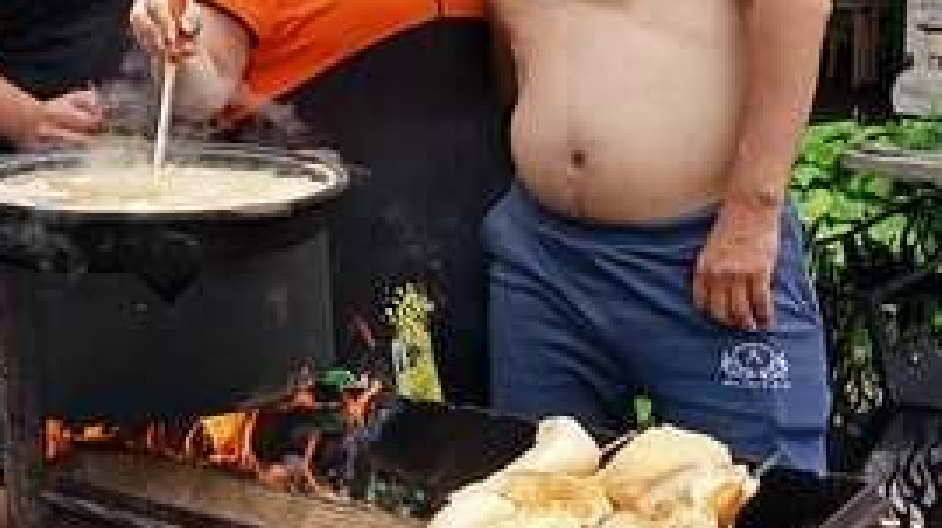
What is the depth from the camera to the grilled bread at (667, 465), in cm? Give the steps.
Opposite edges: (604, 489), (727, 449)
Actual size parallel to the image plane ≈ 15.5 cm
Size in the image = √((727 − 604)² + (489 − 449)²) = 129 px
Focal length ≈ 1600 px
Depth = focal length × actual size / size in the image = 1600 × 15.5 / 129 = 192.2 cm
